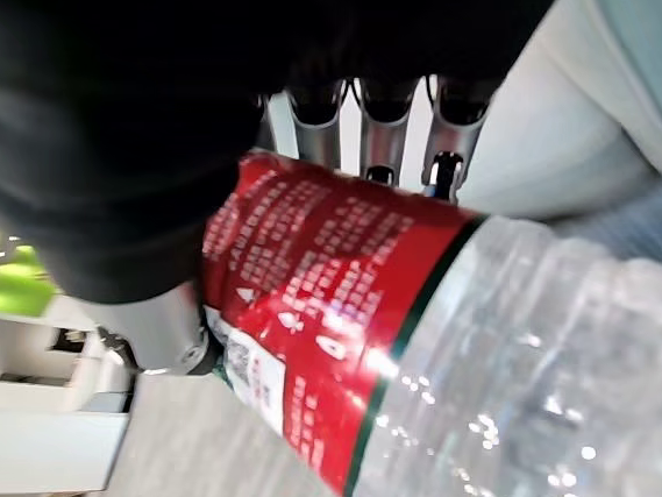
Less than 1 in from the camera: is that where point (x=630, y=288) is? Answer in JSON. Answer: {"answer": false}
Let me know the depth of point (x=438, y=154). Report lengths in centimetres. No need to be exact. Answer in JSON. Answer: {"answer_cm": 14}
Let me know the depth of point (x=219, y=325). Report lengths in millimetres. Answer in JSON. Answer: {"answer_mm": 94}
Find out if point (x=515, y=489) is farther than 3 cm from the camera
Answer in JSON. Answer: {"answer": true}
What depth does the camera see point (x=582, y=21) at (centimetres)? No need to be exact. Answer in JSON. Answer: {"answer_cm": 25}
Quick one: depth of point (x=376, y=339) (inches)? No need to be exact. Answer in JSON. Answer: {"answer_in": 3}
